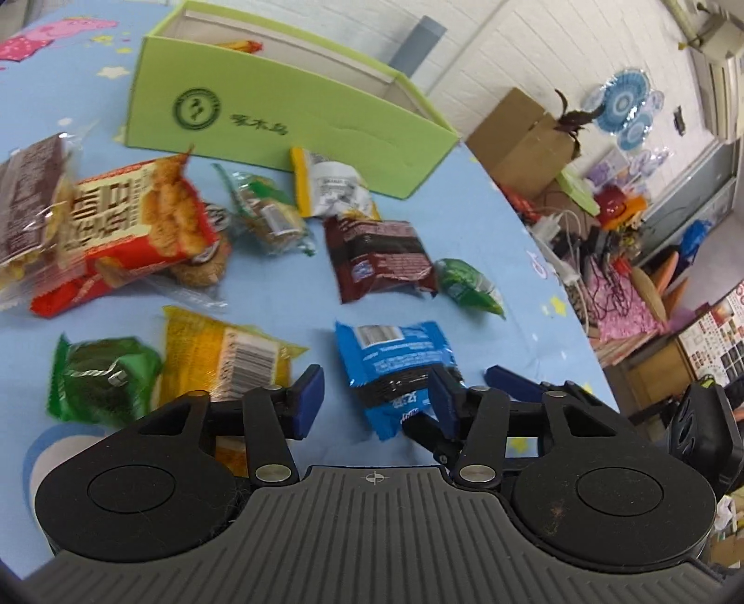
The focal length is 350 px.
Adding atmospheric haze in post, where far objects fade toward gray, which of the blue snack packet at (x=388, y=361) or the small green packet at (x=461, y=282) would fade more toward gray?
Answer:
the small green packet
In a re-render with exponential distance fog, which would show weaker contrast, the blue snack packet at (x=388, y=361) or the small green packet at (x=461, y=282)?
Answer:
the small green packet
